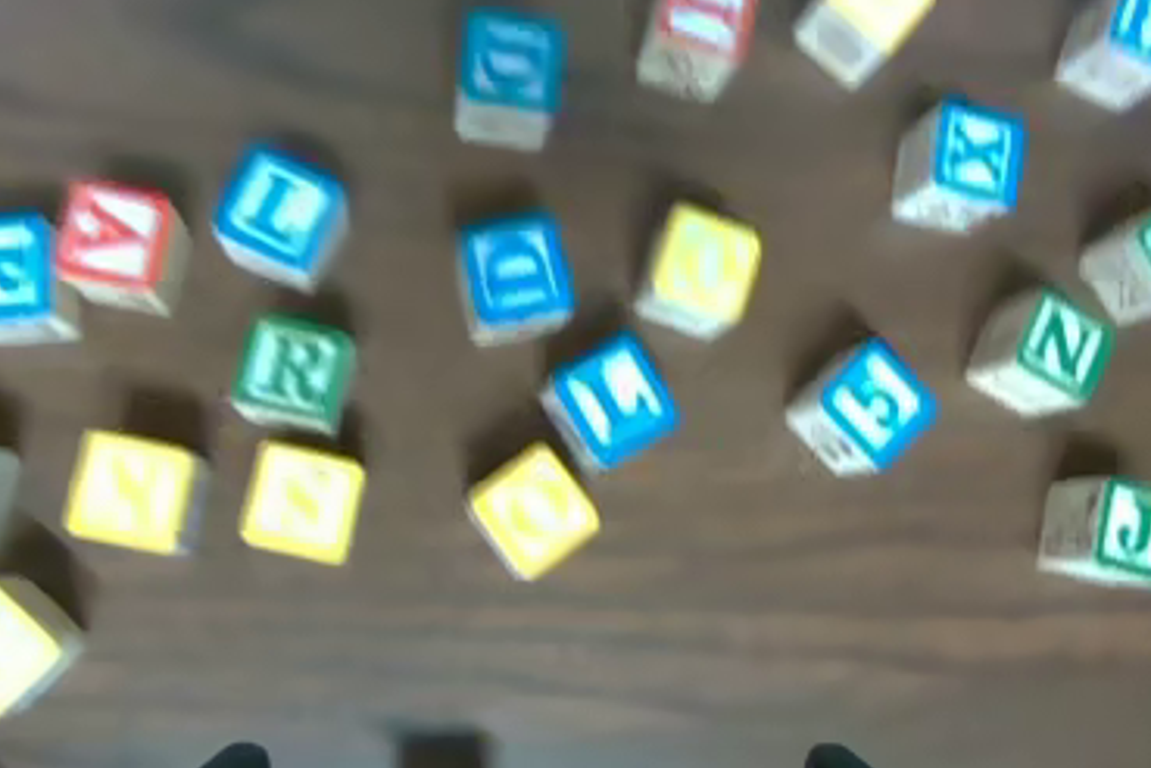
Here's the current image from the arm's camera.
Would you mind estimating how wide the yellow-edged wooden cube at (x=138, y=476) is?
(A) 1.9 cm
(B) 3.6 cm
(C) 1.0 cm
(B)
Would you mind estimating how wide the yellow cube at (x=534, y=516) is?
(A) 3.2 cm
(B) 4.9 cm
(A)
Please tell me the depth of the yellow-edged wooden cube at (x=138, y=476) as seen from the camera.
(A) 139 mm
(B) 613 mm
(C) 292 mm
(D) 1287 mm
(C)
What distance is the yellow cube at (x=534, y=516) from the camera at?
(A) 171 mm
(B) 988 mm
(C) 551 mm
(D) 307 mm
(D)
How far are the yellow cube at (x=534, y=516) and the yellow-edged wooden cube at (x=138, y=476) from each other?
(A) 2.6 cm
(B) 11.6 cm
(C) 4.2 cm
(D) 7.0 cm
(B)
